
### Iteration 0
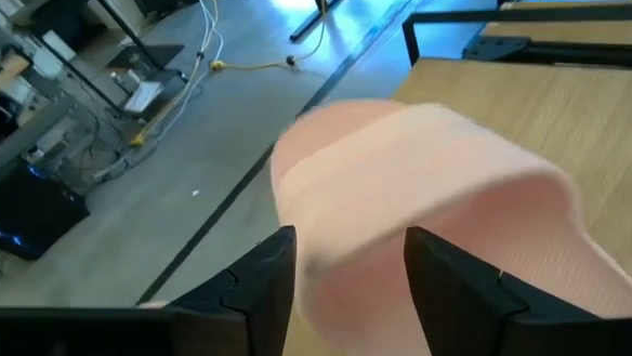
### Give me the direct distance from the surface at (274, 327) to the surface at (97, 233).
The segment joining the surface at (274, 327) and the surface at (97, 233) has a length of 2.66 m.

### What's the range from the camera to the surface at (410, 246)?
The surface at (410, 246) appears at a camera distance of 0.10 m.

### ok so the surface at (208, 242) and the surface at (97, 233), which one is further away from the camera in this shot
Of the surface at (208, 242) and the surface at (97, 233), the more remote from the camera is the surface at (97, 233).


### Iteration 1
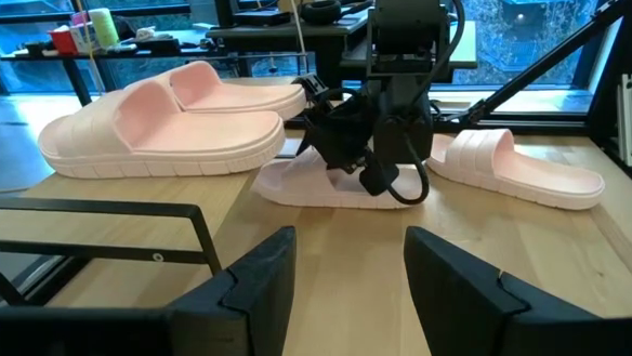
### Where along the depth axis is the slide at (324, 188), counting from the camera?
The depth of the slide at (324, 188) is 0.51 m.

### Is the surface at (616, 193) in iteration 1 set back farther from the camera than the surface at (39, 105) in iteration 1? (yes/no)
No

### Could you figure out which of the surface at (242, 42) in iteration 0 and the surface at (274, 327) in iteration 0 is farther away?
Of the surface at (242, 42) in iteration 0 and the surface at (274, 327) in iteration 0, the more remote from the camera is the surface at (242, 42) in iteration 0.

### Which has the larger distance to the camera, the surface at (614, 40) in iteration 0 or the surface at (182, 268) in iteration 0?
Between the surface at (614, 40) in iteration 0 and the surface at (182, 268) in iteration 0, the greater distance from the camera belongs to the surface at (182, 268) in iteration 0.

